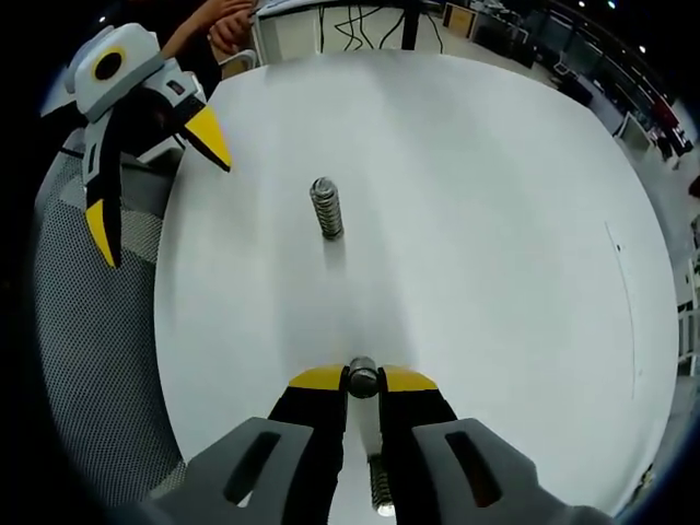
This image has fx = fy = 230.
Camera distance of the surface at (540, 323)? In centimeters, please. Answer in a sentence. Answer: Relative to the camera, the surface at (540, 323) sits at a depth of 15.0 cm.
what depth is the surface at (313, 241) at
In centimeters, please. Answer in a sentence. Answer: The distance between the lens and the surface at (313, 241) is 17.3 cm.
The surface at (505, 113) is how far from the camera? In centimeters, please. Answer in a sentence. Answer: In camera coordinates, the surface at (505, 113) has a depth of 24.5 cm.
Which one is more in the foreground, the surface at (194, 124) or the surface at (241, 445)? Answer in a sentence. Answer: Comparing the surface at (194, 124) with the surface at (241, 445), the nearer to the camera is the surface at (241, 445).
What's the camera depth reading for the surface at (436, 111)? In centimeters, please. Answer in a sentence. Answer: The surface at (436, 111) has a depth from the camera of 23.1 cm.
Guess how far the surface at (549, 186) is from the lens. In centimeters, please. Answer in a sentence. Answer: Measured from the camera, the surface at (549, 186) is 19.9 cm away.
